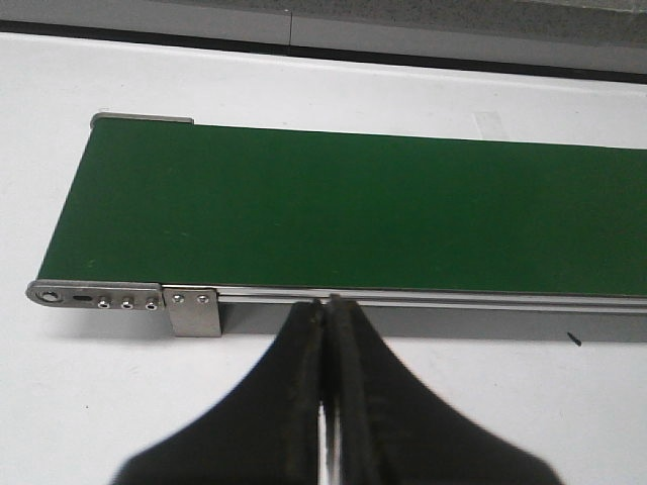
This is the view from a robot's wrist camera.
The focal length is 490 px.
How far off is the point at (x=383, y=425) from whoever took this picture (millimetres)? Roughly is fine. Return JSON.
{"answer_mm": 69}
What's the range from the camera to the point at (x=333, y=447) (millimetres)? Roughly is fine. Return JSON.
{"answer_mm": 102}
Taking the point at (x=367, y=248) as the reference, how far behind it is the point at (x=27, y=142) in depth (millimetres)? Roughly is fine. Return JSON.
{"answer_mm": 115}
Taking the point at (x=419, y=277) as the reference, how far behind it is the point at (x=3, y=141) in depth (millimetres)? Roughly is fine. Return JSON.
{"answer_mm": 124}
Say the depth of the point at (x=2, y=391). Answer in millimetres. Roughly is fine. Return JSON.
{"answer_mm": 329}
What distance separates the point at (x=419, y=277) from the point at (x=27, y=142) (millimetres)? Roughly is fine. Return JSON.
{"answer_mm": 378}
